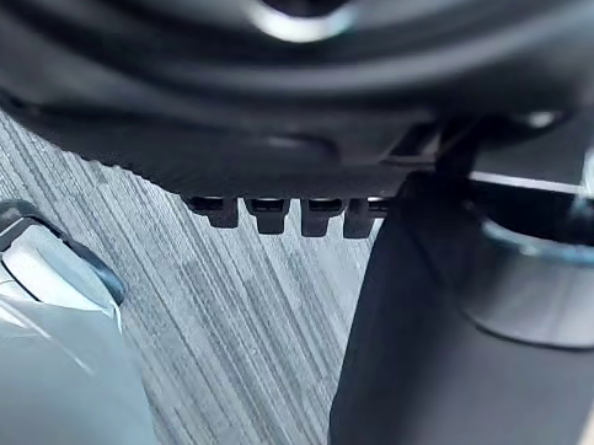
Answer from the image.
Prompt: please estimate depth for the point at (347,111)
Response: Looks like 4.8 centimetres.

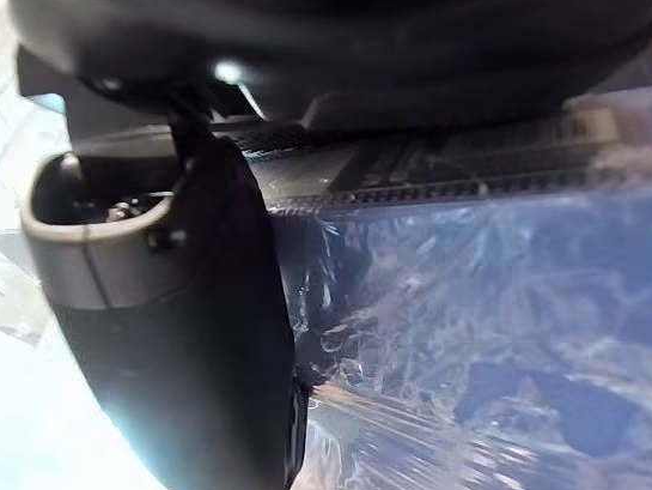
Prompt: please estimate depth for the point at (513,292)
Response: Looks like 6.8 centimetres.

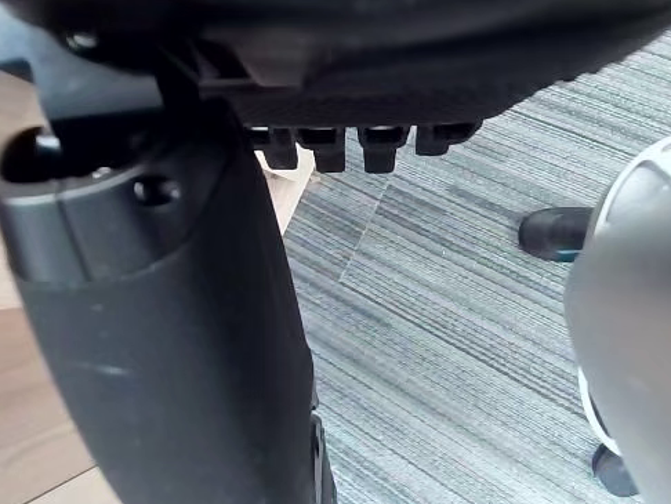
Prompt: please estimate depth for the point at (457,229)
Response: Looks like 58.5 centimetres.

